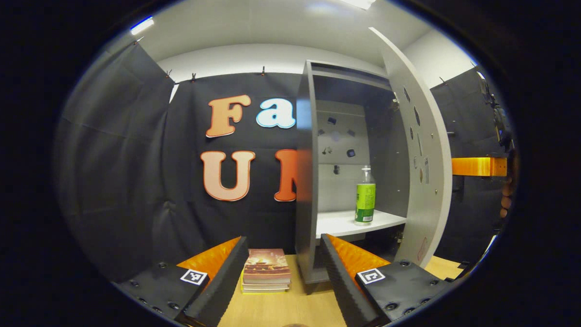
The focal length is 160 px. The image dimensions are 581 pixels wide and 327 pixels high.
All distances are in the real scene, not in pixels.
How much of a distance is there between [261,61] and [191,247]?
198.2 cm

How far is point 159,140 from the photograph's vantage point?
27.44 inches

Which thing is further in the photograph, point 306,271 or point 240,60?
point 240,60

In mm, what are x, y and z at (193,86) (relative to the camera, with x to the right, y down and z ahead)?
(-720, -675, 866)

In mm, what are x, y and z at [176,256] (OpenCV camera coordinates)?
(-712, 666, 604)

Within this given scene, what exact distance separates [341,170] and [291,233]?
1.587 ft

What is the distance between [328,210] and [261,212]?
14.35 inches

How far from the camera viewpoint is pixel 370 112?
0.721m

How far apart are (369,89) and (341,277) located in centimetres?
74.9

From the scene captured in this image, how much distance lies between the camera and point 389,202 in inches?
21.87

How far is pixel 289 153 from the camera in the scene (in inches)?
32.80

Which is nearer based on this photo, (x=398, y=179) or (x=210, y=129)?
(x=398, y=179)

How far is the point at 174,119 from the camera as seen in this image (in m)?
0.782

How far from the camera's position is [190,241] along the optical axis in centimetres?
72.9

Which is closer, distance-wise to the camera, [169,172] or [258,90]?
[169,172]

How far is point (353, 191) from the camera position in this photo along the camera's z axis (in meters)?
0.729

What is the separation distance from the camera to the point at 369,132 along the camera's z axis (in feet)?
2.481

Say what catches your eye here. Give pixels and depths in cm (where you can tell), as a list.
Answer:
- counter (274, 316)
- cabinet door (421, 150)
- bottle (365, 194): 44.8 cm
- shelf (343, 224): 47.3 cm
